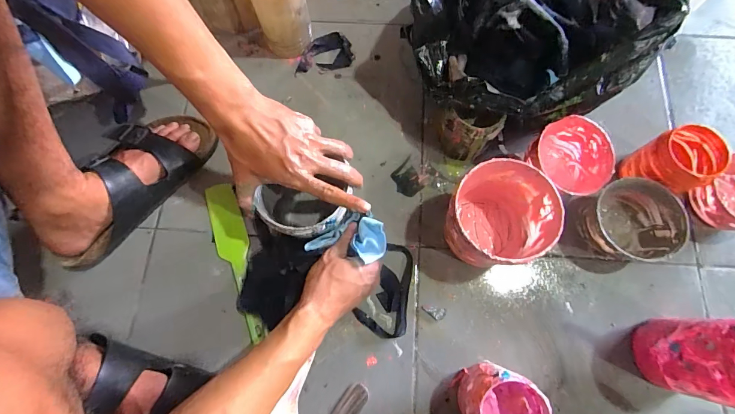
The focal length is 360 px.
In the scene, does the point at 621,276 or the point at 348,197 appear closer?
the point at 348,197

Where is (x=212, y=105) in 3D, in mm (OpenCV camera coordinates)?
(-144, -94, 334)

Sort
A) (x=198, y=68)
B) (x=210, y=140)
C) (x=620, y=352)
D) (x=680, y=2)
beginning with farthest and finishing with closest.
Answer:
(x=210, y=140), (x=620, y=352), (x=680, y=2), (x=198, y=68)

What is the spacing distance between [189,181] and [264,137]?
0.271 metres

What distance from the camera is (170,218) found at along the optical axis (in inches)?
21.78

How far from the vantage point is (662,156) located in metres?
0.479

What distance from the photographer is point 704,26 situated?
63.1 centimetres

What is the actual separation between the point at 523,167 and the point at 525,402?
0.273 m

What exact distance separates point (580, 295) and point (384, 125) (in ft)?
1.267

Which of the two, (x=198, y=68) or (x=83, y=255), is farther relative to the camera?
(x=83, y=255)

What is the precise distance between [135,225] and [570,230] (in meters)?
0.647

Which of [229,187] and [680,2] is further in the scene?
[229,187]

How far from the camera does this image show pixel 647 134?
0.572 metres

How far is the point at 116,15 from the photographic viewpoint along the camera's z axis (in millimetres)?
274

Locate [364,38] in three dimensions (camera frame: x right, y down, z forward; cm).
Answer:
(-0.6, -30.0, 63.9)

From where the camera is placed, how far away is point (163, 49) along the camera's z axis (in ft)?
0.969

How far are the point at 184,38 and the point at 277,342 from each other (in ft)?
0.979

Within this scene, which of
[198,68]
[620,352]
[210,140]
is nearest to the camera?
[198,68]

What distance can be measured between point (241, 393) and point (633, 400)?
471mm

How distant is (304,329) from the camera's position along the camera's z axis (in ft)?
1.274

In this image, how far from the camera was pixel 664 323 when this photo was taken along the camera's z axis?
463 mm

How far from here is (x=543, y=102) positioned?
42.8 centimetres

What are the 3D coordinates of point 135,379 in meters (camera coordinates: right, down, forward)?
(-0.279, 0.208, 0.433)
